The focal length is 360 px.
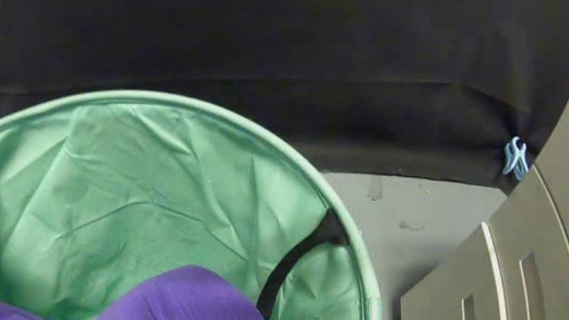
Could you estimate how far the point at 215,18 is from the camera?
2.036 feet

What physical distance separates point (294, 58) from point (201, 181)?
0.483 meters

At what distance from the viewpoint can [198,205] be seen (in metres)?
0.354

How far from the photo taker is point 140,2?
0.561 meters

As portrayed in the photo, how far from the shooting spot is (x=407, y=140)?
0.930 meters

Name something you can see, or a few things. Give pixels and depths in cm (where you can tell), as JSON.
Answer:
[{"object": "grey panelled cabinet", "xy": [544, 308]}, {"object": "hamper", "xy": [130, 187], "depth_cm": 33.5}]

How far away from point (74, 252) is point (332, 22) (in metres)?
0.652

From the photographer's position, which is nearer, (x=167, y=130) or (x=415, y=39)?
(x=167, y=130)

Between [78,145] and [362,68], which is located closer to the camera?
[78,145]

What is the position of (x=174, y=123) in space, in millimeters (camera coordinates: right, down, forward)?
(-95, -37, 296)

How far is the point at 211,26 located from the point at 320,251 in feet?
1.823

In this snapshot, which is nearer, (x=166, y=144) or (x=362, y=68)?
(x=166, y=144)

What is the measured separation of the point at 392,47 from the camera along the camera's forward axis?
0.721m

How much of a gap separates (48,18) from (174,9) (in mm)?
248

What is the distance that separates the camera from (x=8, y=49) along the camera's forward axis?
546mm

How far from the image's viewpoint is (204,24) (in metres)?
0.626

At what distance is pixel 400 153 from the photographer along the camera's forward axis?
96.3cm

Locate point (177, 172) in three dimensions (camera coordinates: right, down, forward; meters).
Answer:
(-0.104, 0.013, 0.329)
